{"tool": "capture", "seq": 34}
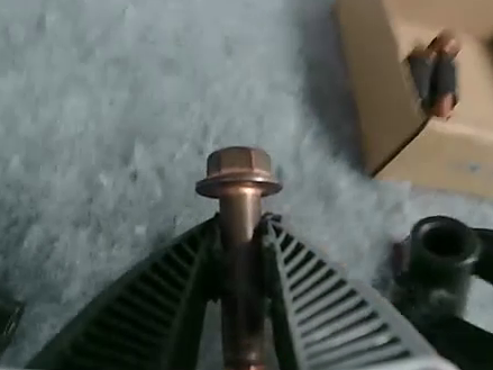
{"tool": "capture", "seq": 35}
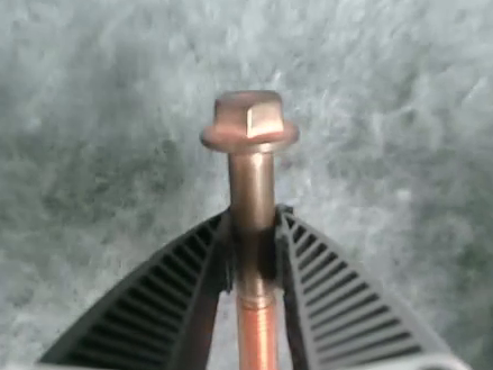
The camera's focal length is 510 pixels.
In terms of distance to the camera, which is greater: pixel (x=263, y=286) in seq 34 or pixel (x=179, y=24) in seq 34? Pixel (x=179, y=24) in seq 34
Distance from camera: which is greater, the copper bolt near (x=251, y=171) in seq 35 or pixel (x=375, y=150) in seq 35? Pixel (x=375, y=150) in seq 35
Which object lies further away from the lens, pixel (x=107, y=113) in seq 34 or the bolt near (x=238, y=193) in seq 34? Pixel (x=107, y=113) in seq 34
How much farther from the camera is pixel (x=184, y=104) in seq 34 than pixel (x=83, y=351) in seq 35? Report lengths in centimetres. 16.8 cm
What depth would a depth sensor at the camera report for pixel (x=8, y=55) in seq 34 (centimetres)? 23.4 cm
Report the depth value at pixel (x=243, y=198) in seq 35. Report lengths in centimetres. 11.4 cm
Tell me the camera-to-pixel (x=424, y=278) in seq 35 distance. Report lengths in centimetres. 17.1 cm
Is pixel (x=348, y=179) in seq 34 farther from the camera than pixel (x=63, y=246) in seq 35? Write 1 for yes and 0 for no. 1
